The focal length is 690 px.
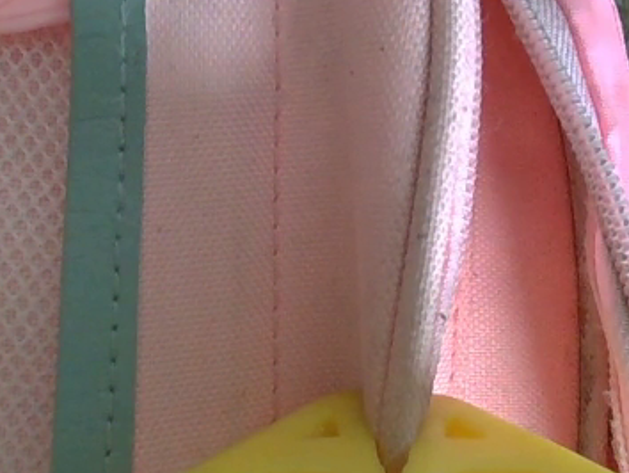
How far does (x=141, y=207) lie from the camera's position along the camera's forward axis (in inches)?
4.19

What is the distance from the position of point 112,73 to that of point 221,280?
0.114 feet

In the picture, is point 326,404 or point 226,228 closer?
point 326,404

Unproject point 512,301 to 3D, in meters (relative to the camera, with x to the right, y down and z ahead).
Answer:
(0.034, 0.011, 0.118)

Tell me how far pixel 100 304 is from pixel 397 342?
4.7 cm

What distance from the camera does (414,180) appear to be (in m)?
0.09

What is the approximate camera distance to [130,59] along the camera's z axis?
0.10m

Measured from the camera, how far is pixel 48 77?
10.4cm

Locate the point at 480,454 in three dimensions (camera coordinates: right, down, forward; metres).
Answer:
(0.018, 0.023, 0.074)

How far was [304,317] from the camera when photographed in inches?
4.23

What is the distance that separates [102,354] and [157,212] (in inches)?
0.86

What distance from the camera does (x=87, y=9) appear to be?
101 millimetres

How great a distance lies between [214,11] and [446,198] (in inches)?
1.98

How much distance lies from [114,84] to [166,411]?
1.93 inches

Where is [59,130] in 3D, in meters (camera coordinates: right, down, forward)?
(-0.037, -0.016, 0.105)

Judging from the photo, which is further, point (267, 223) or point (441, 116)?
point (267, 223)

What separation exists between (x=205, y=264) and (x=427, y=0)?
0.05m

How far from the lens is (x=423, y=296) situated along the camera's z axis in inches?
3.15

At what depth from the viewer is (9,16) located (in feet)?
0.33

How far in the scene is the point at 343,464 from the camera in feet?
0.24

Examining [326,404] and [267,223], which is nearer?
[326,404]
